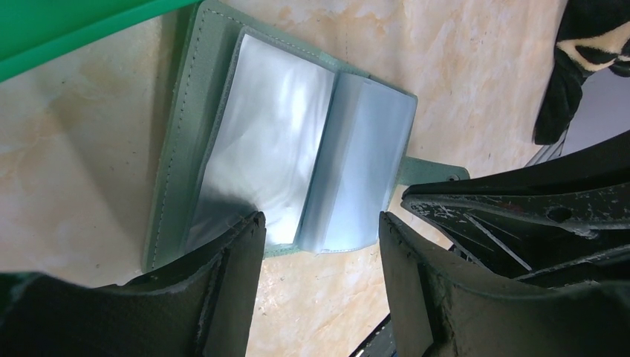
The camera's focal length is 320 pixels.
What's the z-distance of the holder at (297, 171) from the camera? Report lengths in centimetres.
about 15.8 cm
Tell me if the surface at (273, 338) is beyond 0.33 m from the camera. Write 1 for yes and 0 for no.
0
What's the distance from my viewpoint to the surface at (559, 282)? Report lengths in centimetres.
about 16.2 cm
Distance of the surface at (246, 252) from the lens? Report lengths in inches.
about 4.5 in
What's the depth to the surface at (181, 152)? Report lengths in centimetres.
about 11.7 cm
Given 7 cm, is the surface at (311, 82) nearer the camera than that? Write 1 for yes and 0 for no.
0
